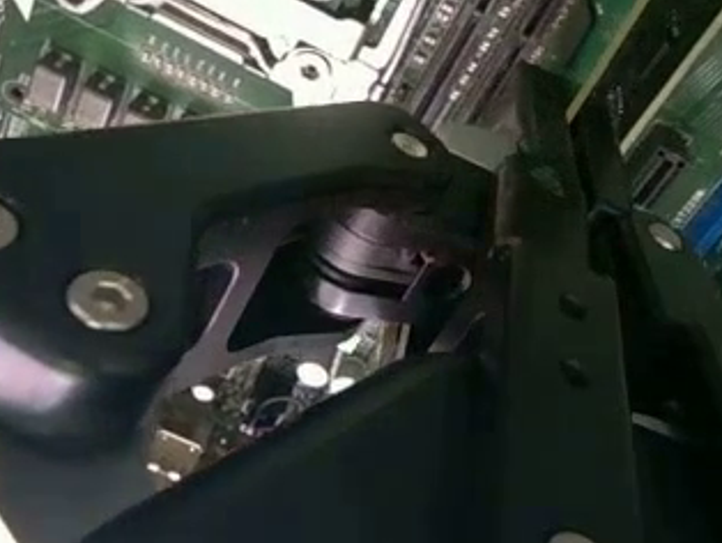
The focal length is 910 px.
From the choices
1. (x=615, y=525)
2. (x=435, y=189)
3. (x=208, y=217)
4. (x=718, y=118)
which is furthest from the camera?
(x=718, y=118)

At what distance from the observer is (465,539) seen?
2.79 inches

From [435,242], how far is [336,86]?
3.37 inches

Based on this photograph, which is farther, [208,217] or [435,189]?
[435,189]

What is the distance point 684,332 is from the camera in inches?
4.02

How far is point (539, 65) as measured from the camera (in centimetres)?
17.6

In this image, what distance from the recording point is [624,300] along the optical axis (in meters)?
0.12

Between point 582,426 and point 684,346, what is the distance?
0.096ft

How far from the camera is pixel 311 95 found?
0.637 feet

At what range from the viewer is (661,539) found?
80 mm

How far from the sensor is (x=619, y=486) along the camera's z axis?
0.242 feet

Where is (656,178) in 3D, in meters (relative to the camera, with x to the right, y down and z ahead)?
(0.062, -0.019, 0.185)

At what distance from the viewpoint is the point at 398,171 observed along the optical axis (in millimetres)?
111

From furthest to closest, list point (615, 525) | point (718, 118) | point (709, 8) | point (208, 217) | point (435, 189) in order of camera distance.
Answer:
point (718, 118) → point (709, 8) → point (435, 189) → point (208, 217) → point (615, 525)

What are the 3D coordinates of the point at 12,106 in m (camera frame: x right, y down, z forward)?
(-0.079, -0.038, 0.217)

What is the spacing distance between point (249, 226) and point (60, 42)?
126 mm

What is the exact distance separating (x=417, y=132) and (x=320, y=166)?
2.2 cm

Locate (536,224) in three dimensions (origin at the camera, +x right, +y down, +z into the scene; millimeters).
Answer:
(22, -6, 111)

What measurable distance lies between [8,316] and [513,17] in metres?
0.13

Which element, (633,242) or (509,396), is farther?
(633,242)

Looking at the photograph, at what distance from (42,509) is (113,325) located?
0.55 inches

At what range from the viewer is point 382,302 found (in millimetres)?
113

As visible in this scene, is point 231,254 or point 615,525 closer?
point 615,525
